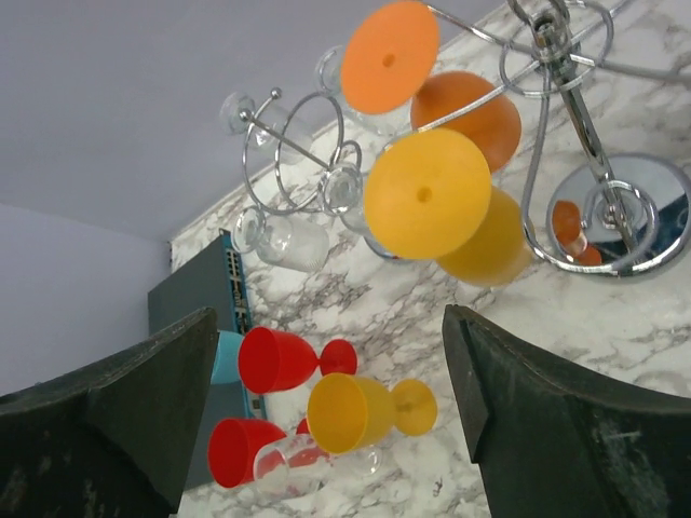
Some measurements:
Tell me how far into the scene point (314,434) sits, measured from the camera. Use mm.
465
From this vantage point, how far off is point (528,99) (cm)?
56.9
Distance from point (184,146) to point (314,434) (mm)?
598
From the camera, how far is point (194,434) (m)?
0.127
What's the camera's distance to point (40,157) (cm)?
75.6
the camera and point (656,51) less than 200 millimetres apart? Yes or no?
No.
